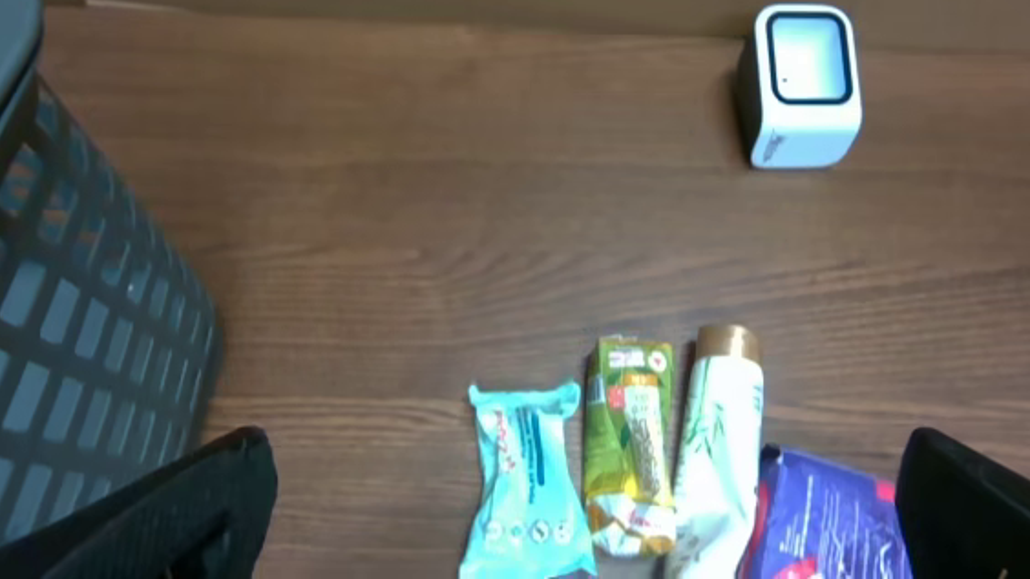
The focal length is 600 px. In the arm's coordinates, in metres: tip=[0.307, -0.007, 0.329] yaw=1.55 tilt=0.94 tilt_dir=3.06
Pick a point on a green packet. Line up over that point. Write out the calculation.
Green packet: pixel (627, 442)
Spot straight below the gripper: (528, 537)
Offset right in the image ≈ 0.061 m
Offset up in the image ≈ 0.055 m
Image right, in the arm's axes = (cos(yaw), sin(yaw)) = (cos(1.55), sin(1.55)) = (0.021, 1.000)
Image up, in the arm's axes = (-sin(yaw), cos(yaw)) = (-1.000, 0.021)
Move = offset right × image right + offset up × image up = 0.061 × (0.021, 1.000) + 0.055 × (-1.000, 0.021) = (-0.054, 0.062) m
New position = tip + move = (0.307, -0.007) + (-0.054, 0.062) = (0.253, 0.055) m
Length of the move = √((-0.054)² + 0.062²) = 0.082 m
Lined up before the move (within 0.02 m)? 0.082 ≥ 0.02, so no
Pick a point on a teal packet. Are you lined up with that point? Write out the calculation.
Teal packet: pixel (528, 505)
Spot straight below the gripper: (528, 537)
Offset right in the image ≈ 0.000 m
Offset up in the image ≈ 0.019 m
Image right, in the arm's axes = (cos(yaw), sin(yaw)) = (cos(1.55), sin(1.55)) = (0.021, 1.000)
Image up, in the arm's axes = (-sin(yaw), cos(yaw)) = (-1.000, 0.021)
Move = offset right × image right + offset up × image up = 0.000 × (0.021, 1.000) + 0.019 × (-1.000, 0.021) = (-0.019, 0.000) m
New position = tip + move = (0.307, -0.007) + (-0.019, 0.000) = (0.288, -0.007) m
Length of the move = √((-0.019)² + 0.000²) = 0.019 m
Lined up (within 0.02 m)? 0.019 < 0.02, so yes
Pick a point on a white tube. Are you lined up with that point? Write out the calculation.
White tube: pixel (714, 442)
Spot straight below the gripper: (528, 537)
Offset right in the image ≈ 0.119 m
Offset up in the image ≈ 0.057 m
Image right, in the arm's axes = (cos(yaw), sin(yaw)) = (cos(1.55), sin(1.55)) = (0.021, 1.000)
Image up, in the arm's axes = (-sin(yaw), cos(yaw)) = (-1.000, 0.021)
Move = offset right × image right + offset up × image up = 0.119 × (0.021, 1.000) + 0.057 × (-1.000, 0.021) = (-0.055, 0.120) m
New position = tip + move = (0.307, -0.007) + (-0.055, 0.120) = (0.252, 0.113) m
Length of the move = √((-0.055)² + 0.120²) = 0.132 m
Lined up (within 0.02 m)? 0.132 ≥ 0.02, so no
